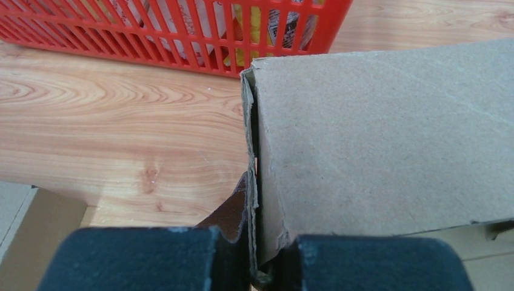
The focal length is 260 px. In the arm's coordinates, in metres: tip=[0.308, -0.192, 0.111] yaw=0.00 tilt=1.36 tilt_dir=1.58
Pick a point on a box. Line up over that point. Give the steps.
Box: at (379, 127)
Going straight down, the gripper lands at: (259, 178)
Error right in the picture: about 0.039 m
Error up in the picture: about -0.008 m (measured parallel to the ground, though from here the point appears above the landing spot)
Picture right, in the arm's axes = (cos(yaw), sin(yaw)) = (cos(0.00), sin(0.00)) = (1.000, 0.000)
Picture up, in the arm's axes = (-sin(yaw), cos(yaw)) = (0.000, 1.000)
Move = error right * picture right + error up * picture up = 0.039 * (1.000, 0.000) + (-0.008) * (0.000, 1.000) = (0.039, -0.008) m
New position = tip + move = (0.308, -0.192) + (0.039, -0.008) = (0.347, -0.200) m
Length of the move = sqrt(0.039^2 + (-0.008)^2) = 0.040 m
Lined up before moving (within 0.02 m)? 0.040 >= 0.02, so no
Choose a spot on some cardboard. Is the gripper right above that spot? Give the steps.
Cardboard: at (42, 215)
Going straight down, the gripper lands at: (259, 178)
Error right in the picture: about -0.163 m
Error up in the picture: about -0.011 m
Picture right, in the arm's axes = (cos(yaw), sin(yaw)) = (cos(0.00), sin(0.00)) = (1.000, 0.000)
Picture up, in the arm's axes = (-sin(yaw), cos(yaw)) = (0.000, 1.000)
Move = error right * picture right + error up * picture up = -0.163 * (1.000, 0.000) + (-0.011) * (0.000, 1.000) = (-0.163, -0.011) m
New position = tip + move = (0.308, -0.192) + (-0.163, -0.011) = (0.145, -0.203) m
Length of the move = sqrt((-0.163)^2 + (-0.011)^2) = 0.163 m
Lined up (within 0.02 m)? 0.163 >= 0.02, so no
